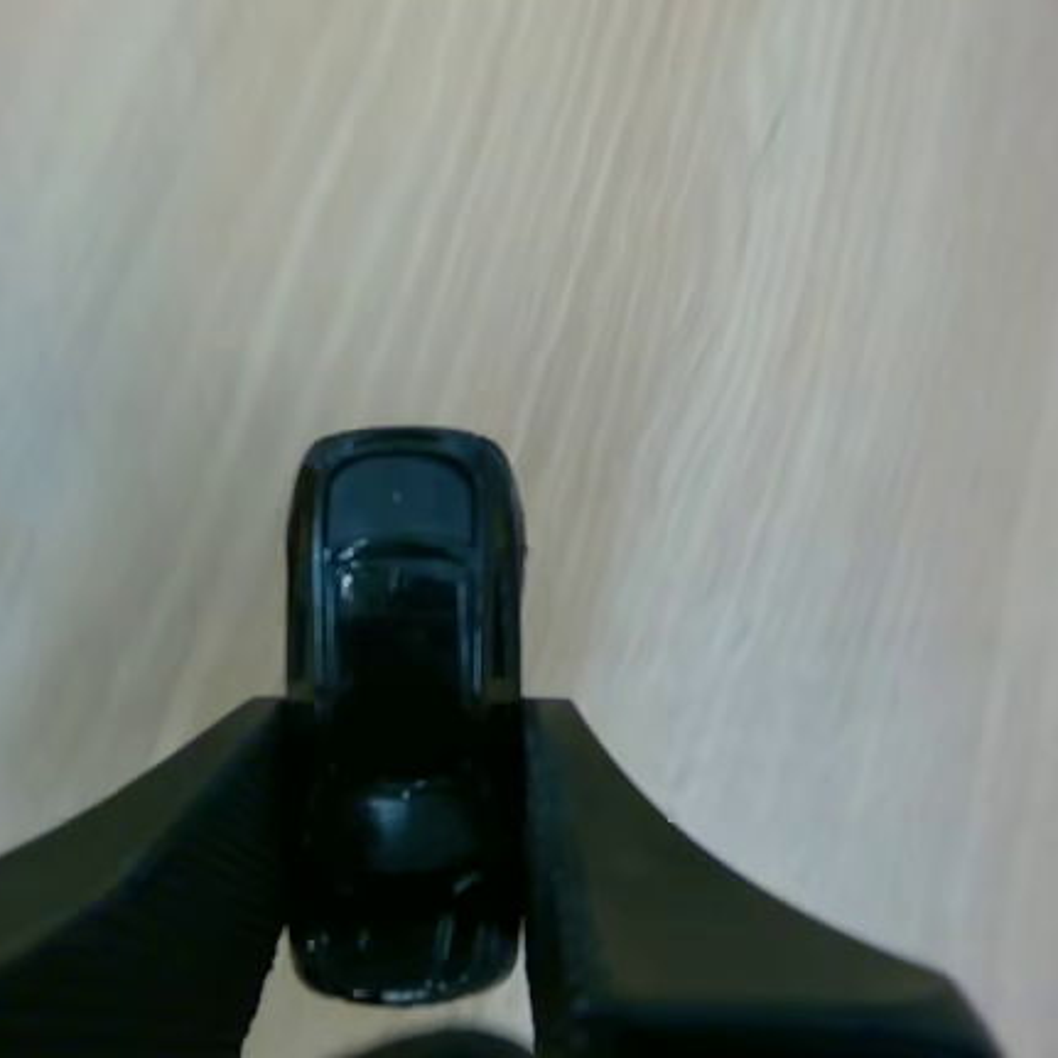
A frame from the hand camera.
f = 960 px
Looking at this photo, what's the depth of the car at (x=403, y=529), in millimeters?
around 113 mm
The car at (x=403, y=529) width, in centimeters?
around 2.7 cm
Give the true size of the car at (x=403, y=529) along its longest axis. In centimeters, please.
around 6.7 cm
